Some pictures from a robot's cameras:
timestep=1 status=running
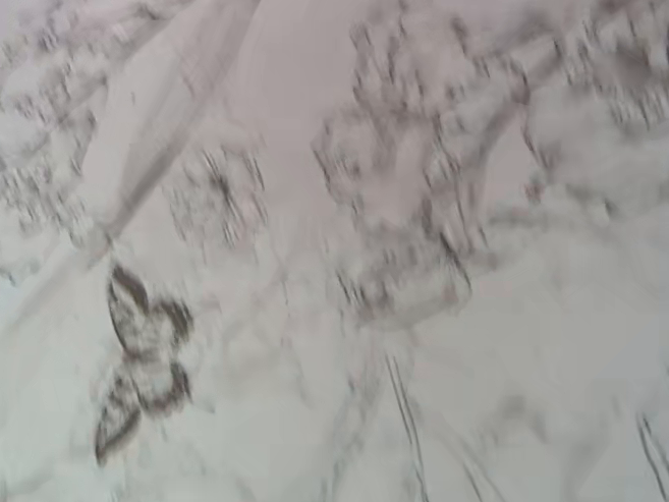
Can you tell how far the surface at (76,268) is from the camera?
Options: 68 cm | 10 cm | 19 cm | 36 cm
36 cm
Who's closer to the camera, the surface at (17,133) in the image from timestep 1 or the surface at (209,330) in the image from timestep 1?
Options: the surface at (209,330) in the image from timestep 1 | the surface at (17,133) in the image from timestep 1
the surface at (209,330) in the image from timestep 1
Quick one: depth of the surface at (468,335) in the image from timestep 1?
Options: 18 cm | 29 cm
29 cm
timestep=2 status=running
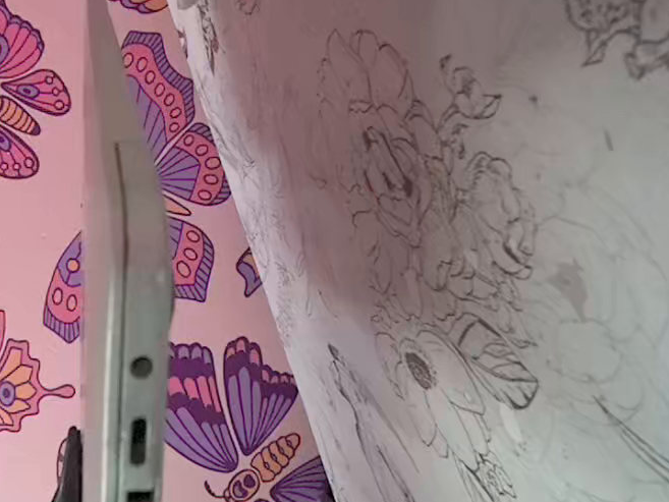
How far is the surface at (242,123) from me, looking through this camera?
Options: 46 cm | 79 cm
46 cm
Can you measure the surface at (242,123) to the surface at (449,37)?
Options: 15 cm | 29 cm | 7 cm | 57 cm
29 cm
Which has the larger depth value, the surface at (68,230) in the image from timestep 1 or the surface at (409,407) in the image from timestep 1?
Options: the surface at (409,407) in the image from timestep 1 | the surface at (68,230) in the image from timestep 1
the surface at (68,230) in the image from timestep 1
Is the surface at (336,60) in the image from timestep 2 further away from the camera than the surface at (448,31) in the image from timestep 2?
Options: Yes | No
Yes
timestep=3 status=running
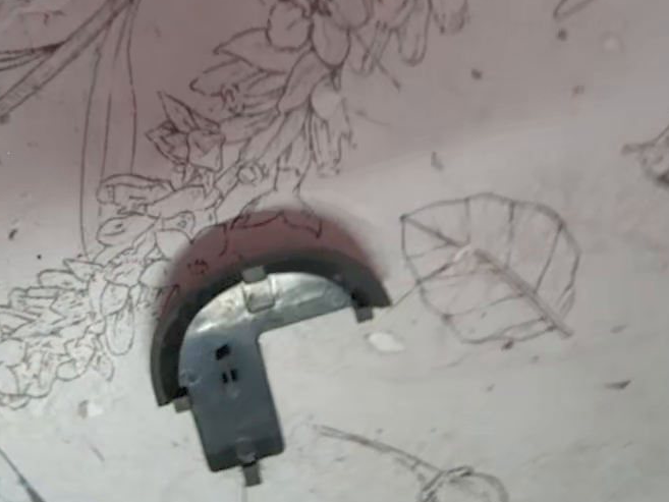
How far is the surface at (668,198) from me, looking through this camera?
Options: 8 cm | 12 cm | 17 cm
17 cm
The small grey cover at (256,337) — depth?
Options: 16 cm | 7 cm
16 cm
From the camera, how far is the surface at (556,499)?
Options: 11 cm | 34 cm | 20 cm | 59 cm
20 cm
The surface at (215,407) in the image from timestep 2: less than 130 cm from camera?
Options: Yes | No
Yes
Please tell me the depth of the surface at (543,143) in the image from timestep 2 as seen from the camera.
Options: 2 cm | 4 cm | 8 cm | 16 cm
16 cm
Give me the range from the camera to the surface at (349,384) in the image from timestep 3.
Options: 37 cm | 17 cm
17 cm
